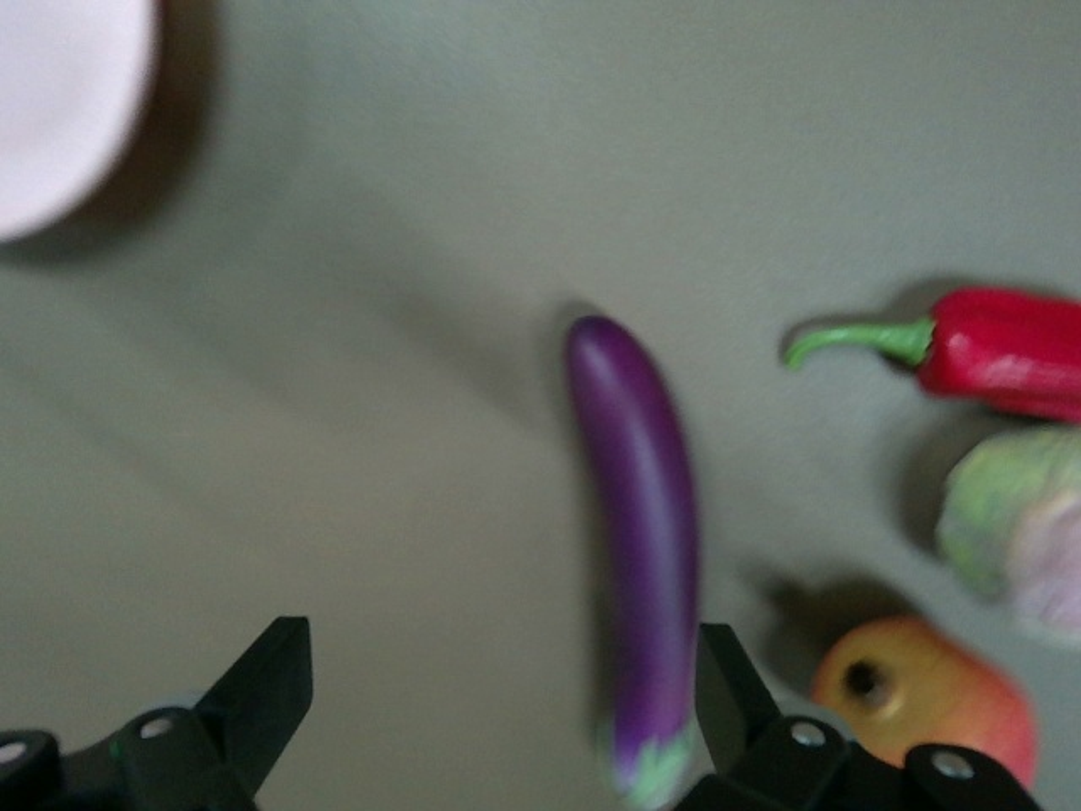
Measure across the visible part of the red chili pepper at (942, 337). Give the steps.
Actual size ≈ 3.6 cm
Edge pixels: (932, 392), (951, 292)
Size in pixels = √((951 - 932)² + (392 - 292)²) = 102 px
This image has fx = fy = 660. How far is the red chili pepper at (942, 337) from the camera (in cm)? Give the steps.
Depth = focal length × actual size / size in pixels = 660 × 3.6 / 102 = 23.3 cm
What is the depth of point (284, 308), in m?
0.278
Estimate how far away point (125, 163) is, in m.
0.268
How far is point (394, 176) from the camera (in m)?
0.259
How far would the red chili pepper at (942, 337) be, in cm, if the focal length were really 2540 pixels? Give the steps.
Depth = focal length × actual size / size in pixels = 2540 × 3.6 / 102 = 89.6 cm
